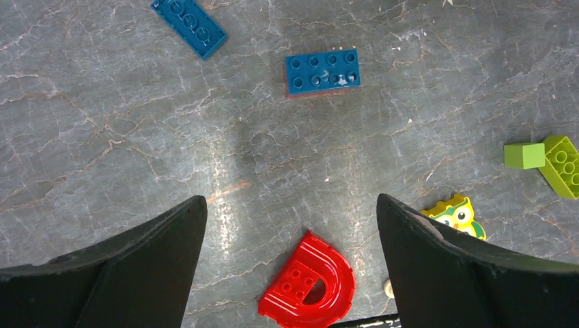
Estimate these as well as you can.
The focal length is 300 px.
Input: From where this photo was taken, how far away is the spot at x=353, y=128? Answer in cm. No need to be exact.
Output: It's roughly 30cm from the lens.
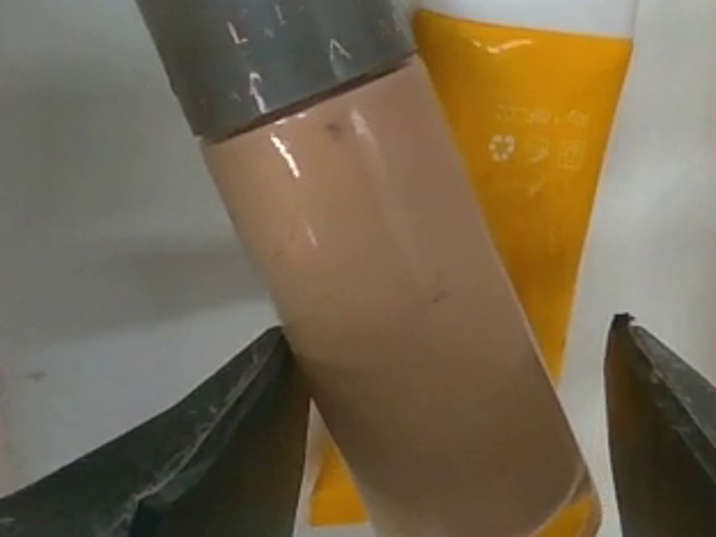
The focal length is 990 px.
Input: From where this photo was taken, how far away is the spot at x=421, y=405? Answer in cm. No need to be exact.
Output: It's roughly 12cm from the lens.
